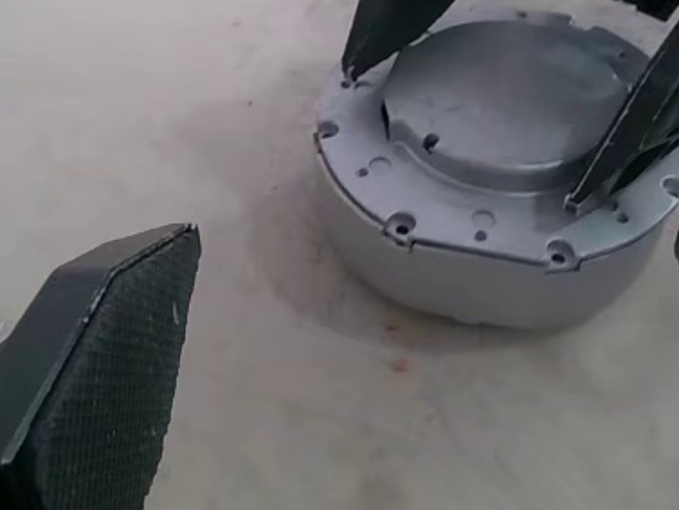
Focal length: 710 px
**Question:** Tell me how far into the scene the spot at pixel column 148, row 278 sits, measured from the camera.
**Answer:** 8.6cm

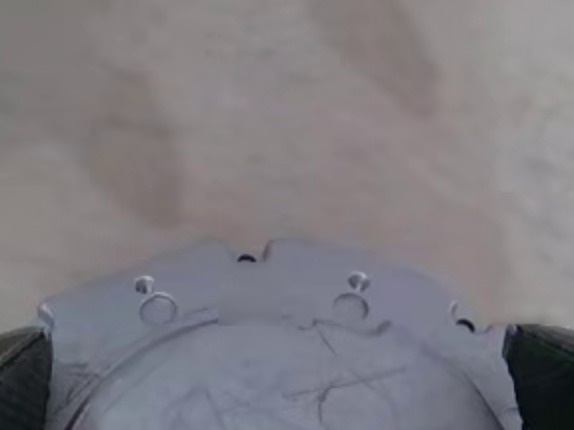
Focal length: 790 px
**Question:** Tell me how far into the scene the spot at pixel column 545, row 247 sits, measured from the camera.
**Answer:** 16.0cm

